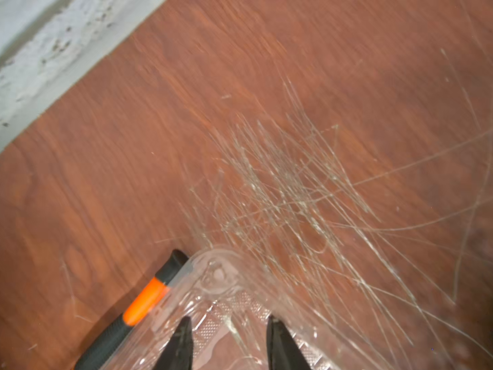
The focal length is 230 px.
From the wrist camera, does the orange-and-black tool handle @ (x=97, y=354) show up left or right of the gripper? Answer: Left.
What's the approach distance from the fingertips to the orange-and-black tool handle? Answer: Approx. 2.6 cm.
Looking through the wrist camera, do I go up or down to face the orange-and-black tool handle head-on? Answer: Down.
